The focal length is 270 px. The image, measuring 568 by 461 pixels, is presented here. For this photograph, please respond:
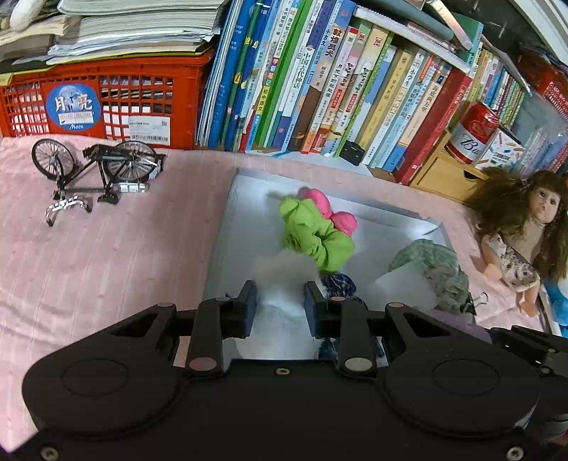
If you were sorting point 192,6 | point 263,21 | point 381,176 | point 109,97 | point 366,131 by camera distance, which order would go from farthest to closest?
1. point 381,176
2. point 366,131
3. point 109,97
4. point 263,21
5. point 192,6

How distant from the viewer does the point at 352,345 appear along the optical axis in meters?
0.069

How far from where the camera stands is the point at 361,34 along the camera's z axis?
0.267m

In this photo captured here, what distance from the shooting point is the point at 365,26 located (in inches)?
10.08

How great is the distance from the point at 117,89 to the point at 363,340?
0.348 m

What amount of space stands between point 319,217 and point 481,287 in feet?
1.016

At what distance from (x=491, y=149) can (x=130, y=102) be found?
23.39 inches

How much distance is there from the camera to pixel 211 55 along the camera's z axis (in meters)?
0.248

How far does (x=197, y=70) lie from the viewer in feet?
0.798

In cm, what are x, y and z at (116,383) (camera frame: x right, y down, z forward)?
(-3.9, 3.8, 4.4)

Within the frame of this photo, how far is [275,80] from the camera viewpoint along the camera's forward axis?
0.998 ft

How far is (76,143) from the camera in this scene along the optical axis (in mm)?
272

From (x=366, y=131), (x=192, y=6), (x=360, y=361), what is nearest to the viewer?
(x=360, y=361)

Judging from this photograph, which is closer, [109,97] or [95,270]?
[95,270]

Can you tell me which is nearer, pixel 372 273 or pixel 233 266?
pixel 233 266

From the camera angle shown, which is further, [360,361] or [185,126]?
[185,126]

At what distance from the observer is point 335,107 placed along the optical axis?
36.0 centimetres

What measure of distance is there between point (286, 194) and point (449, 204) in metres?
0.348

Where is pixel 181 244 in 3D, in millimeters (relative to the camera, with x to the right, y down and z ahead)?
(-98, 21, 244)

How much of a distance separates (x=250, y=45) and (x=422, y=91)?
0.876 feet

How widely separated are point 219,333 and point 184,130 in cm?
29.5

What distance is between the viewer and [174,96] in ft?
0.876

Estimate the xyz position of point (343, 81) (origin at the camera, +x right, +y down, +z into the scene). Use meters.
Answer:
(0.086, -0.199, 0.327)
